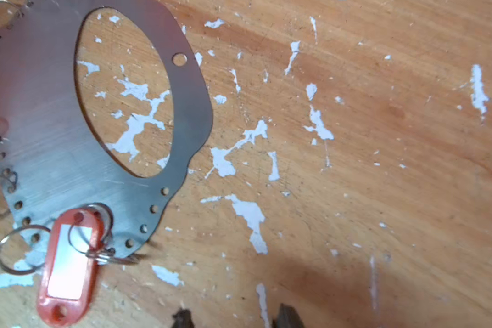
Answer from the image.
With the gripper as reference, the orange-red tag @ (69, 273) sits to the left.
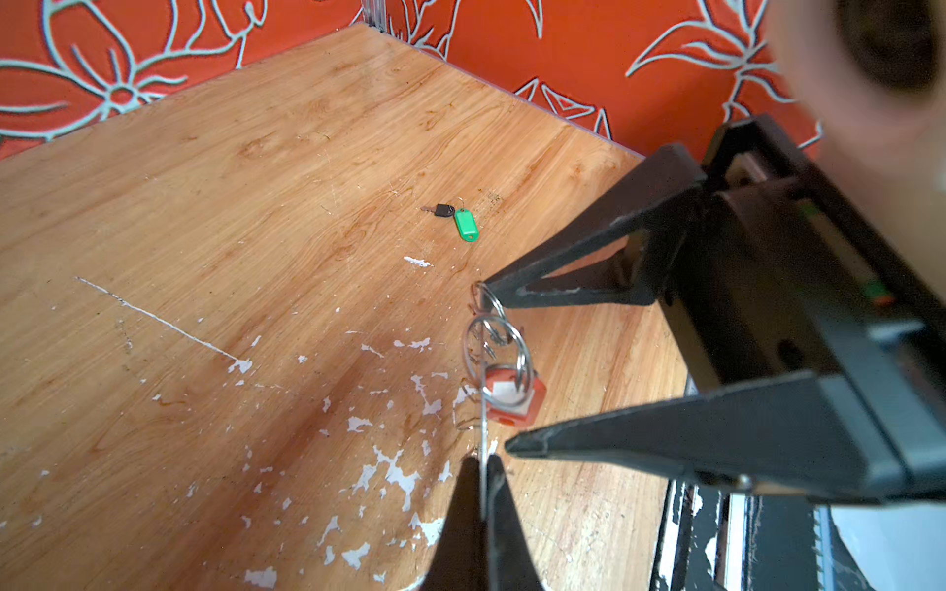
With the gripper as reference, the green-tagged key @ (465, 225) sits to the left.
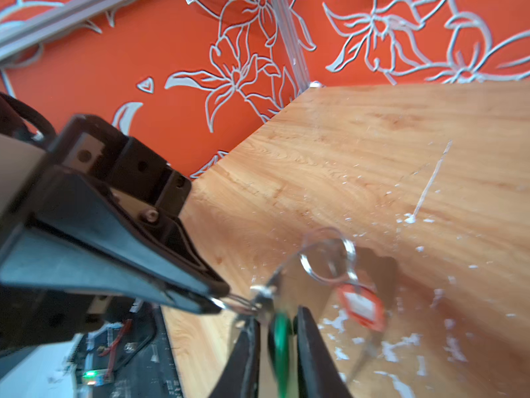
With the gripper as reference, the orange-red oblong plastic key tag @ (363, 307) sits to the right.
